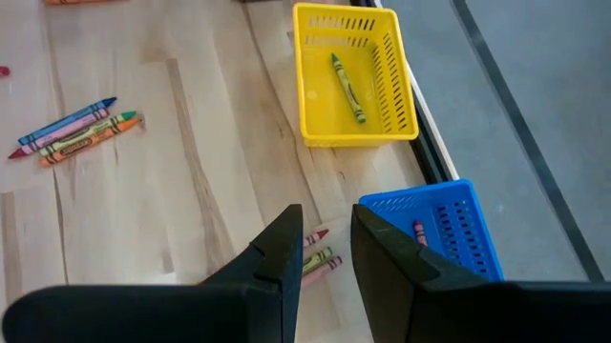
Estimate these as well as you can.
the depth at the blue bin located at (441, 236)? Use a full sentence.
From the viewpoint of this photo, the blue bin located at (441, 236) is 0.322 metres away.
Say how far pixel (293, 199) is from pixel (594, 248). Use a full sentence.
Between pixel (293, 199) and pixel (594, 248), the distance is 1.594 metres.
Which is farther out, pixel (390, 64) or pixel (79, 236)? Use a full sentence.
Comparing pixel (79, 236) and pixel (390, 64), the more distant object is pixel (390, 64).
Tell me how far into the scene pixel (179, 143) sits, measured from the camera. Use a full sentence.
The photo places pixel (179, 143) at a depth of 0.315 metres.
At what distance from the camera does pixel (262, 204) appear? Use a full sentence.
Pixel (262, 204) appears at a camera distance of 0.310 metres.
